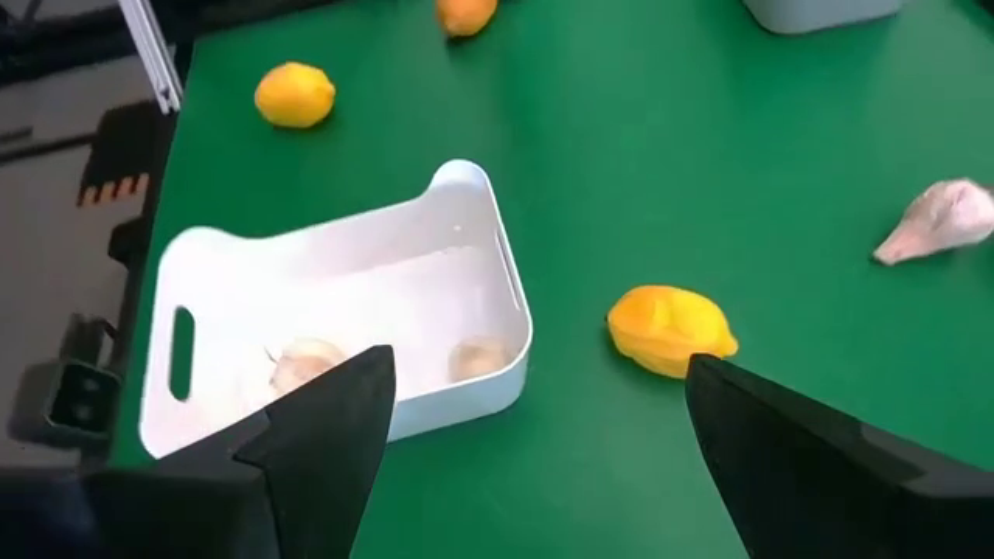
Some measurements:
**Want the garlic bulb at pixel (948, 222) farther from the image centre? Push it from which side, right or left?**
Left

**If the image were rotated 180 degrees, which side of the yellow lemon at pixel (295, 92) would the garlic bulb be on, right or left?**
Left

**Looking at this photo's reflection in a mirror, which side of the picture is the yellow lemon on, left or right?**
Right

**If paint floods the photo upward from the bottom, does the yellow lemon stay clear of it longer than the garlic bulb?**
Yes

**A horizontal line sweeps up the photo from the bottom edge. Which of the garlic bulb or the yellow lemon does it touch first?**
The garlic bulb

